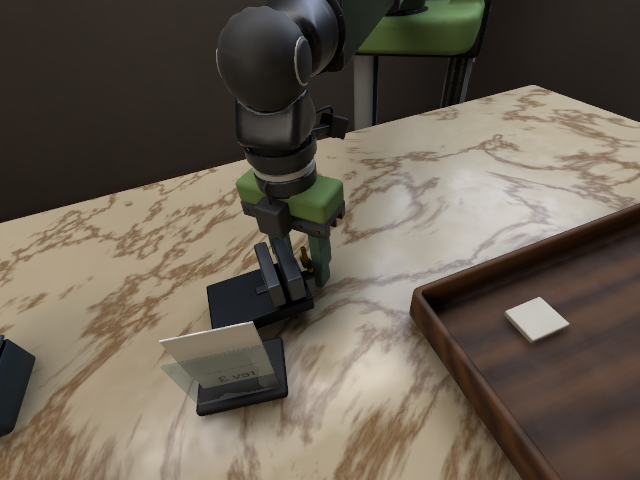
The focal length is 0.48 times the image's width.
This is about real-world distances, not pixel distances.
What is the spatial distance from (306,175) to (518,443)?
28.4 centimetres

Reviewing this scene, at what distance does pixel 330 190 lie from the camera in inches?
12.33

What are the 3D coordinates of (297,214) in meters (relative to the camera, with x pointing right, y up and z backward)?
(-0.023, 0.026, -0.324)

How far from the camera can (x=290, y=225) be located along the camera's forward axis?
0.334 meters

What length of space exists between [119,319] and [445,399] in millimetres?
404

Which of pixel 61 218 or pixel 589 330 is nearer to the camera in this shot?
pixel 589 330

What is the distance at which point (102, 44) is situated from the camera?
159.2cm

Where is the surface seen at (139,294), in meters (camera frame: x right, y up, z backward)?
(-0.253, -0.076, -0.443)

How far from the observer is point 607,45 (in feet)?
4.748

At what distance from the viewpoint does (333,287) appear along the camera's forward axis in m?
0.422

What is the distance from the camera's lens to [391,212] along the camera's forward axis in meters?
0.521

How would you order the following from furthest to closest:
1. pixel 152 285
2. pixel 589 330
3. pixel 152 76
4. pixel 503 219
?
pixel 152 76, pixel 503 219, pixel 152 285, pixel 589 330

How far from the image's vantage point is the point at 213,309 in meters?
0.374

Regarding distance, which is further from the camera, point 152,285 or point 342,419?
point 152,285

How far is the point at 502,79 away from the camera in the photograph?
2.007 meters

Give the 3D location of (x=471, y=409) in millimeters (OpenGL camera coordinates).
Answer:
(145, -162, -304)

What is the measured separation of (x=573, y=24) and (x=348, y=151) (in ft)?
5.585

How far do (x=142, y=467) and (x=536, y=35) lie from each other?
2.374m

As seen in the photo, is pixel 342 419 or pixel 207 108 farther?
pixel 207 108

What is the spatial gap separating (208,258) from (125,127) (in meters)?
1.822

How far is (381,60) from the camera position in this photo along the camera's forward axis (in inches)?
84.24

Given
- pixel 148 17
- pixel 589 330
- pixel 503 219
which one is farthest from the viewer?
pixel 148 17

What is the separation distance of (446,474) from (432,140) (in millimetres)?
595
